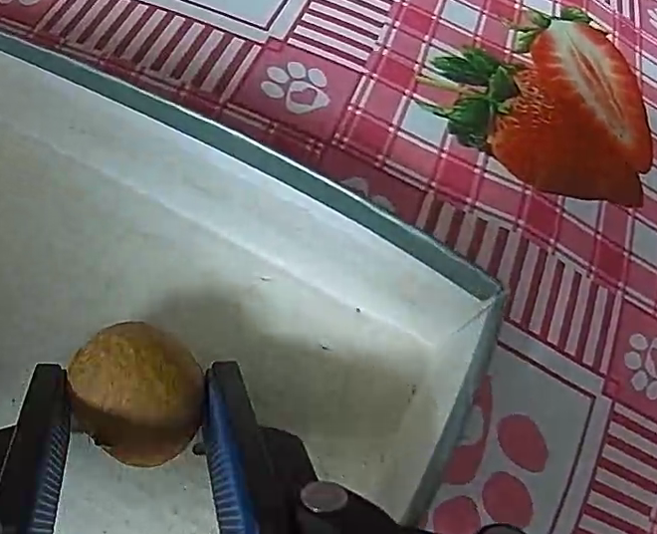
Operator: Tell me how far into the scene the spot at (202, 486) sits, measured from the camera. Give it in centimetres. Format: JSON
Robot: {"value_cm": 12.2}
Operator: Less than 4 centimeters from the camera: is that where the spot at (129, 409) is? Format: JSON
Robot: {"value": false}
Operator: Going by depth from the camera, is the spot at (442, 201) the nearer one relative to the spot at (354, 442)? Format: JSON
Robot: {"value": false}
